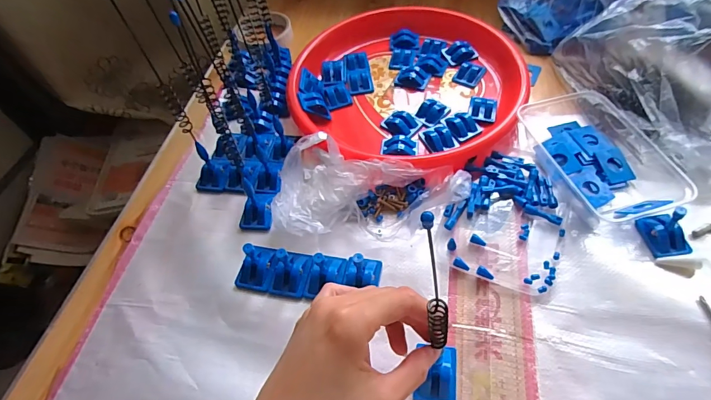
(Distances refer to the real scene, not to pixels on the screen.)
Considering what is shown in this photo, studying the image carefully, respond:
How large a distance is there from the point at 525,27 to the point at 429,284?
0.413 metres

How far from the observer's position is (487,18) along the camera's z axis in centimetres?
62.8

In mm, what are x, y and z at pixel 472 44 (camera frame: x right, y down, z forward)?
(171, -228, 575)

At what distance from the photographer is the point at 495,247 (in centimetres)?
39.7

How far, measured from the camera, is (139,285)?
41.3 centimetres

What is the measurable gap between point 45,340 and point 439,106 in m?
0.474

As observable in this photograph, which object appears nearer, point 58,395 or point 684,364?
point 684,364

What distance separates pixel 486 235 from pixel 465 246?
0.97 inches

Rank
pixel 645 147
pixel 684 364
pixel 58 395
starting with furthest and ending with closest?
pixel 645 147
pixel 58 395
pixel 684 364

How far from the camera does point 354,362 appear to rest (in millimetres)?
231

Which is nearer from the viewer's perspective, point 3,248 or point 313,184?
point 313,184

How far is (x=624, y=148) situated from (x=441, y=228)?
235mm

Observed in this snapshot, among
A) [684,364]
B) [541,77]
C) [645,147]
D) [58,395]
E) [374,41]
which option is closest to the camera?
[684,364]

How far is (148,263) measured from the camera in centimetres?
42.8

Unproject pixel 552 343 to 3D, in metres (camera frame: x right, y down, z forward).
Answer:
(0.169, 0.122, 0.340)

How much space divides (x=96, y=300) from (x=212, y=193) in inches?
5.97

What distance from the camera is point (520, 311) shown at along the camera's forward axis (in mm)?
358

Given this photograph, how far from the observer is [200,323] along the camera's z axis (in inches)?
15.29

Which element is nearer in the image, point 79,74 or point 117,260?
point 117,260

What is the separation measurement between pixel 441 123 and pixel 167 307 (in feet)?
1.181

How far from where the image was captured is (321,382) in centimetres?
22.4

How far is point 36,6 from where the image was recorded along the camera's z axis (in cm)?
87.7

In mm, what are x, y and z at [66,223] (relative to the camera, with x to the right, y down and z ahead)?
(-746, 58, 1097)
